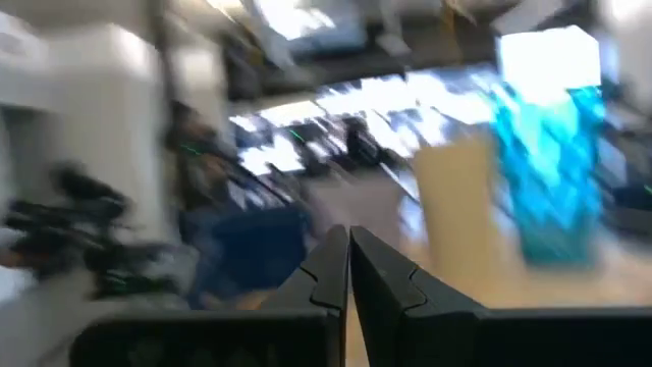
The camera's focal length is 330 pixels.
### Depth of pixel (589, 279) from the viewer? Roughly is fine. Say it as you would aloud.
Twenty-seven centimetres.

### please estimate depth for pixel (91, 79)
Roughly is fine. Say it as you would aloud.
Three hundred twenty-eight centimetres.

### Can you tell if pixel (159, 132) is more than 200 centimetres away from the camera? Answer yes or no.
Yes.

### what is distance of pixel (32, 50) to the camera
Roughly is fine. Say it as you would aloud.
Three hundred nineteen centimetres.

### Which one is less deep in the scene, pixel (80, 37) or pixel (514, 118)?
Pixel (514, 118).

